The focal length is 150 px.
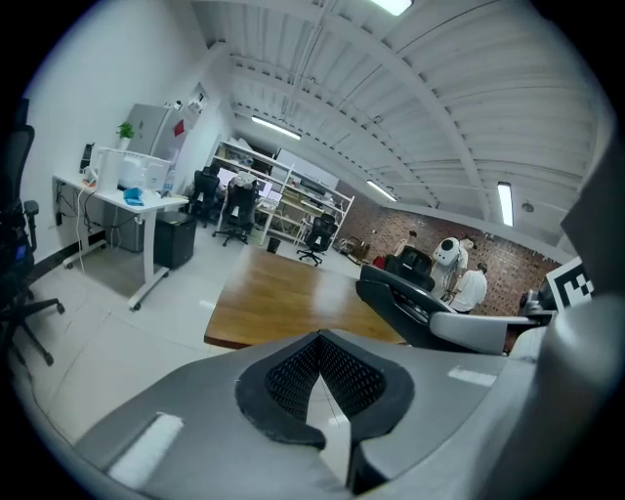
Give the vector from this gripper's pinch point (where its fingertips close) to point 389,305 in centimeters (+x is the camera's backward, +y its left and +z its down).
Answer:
(-6.8, -9.3, 2.0)

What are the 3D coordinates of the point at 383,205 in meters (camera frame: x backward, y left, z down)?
(-4.404, -2.245, -1.462)

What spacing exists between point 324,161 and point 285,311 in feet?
13.855

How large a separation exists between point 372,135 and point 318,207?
7.027 ft

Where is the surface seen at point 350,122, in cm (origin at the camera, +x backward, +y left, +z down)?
(-193.6, -59.5, -211.3)

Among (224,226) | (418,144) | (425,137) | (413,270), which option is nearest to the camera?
(413,270)

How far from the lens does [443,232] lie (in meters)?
2.689

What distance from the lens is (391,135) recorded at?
1824mm

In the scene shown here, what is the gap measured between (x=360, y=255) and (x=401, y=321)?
15.525 ft

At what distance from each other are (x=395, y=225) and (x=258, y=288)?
4401mm

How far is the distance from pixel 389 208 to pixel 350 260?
209.4cm

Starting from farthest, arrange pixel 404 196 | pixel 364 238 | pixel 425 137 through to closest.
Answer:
pixel 364 238 → pixel 404 196 → pixel 425 137

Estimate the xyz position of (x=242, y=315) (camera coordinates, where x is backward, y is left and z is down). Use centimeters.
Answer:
(-30.8, 16.6, 15.3)

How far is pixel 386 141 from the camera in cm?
202.9

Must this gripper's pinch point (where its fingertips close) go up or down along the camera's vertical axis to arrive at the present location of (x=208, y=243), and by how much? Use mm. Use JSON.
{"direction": "up", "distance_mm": 153}

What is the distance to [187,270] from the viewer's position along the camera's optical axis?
1.171 m

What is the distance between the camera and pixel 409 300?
6.20 inches

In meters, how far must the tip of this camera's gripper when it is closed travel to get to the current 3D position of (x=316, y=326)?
0.323

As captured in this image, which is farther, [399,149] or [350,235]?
[350,235]

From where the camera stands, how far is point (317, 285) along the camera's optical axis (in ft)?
2.112

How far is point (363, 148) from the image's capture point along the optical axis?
103.07 inches

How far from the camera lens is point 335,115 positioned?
188.4 centimetres

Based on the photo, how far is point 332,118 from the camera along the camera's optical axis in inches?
76.83

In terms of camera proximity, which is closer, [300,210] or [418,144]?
[418,144]

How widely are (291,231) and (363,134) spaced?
263.7 centimetres

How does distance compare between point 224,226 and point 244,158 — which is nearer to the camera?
point 224,226

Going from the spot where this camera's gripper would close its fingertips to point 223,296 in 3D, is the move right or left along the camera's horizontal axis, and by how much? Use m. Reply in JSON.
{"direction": "left", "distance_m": 0.239}
